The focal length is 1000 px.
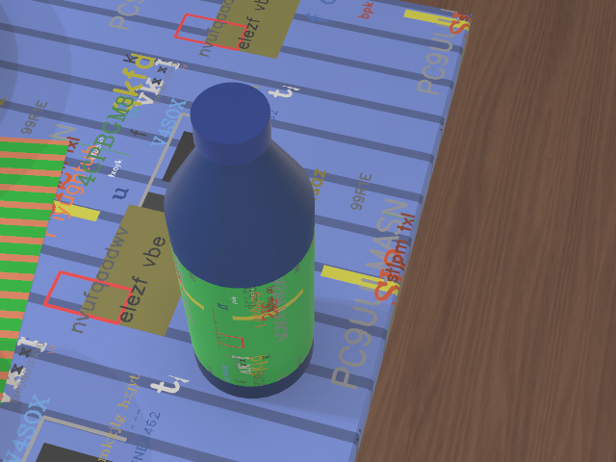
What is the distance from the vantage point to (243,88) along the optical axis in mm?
379

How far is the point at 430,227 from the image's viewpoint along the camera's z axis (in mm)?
1606

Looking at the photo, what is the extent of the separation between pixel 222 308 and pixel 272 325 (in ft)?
0.094

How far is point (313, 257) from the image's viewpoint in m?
0.447

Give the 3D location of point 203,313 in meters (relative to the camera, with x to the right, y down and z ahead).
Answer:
(-0.047, 0.037, 0.448)

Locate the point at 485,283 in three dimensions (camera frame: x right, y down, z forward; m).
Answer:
(0.274, 0.081, 1.549)

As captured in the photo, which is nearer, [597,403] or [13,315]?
[13,315]

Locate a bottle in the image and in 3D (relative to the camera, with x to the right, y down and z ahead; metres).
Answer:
(243, 246), at (-0.025, 0.006, 0.399)

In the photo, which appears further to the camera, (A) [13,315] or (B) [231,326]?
(A) [13,315]

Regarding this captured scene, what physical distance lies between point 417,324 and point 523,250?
0.719 feet

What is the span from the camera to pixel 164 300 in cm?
54.4

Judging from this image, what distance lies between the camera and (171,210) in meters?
0.410

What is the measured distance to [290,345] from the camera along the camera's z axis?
1.568 ft

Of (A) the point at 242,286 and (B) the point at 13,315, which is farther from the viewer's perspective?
(B) the point at 13,315

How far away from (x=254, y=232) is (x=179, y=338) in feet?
0.503

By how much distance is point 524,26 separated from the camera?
1851 mm

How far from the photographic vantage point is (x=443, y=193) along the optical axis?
164.2cm

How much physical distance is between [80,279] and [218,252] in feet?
0.577
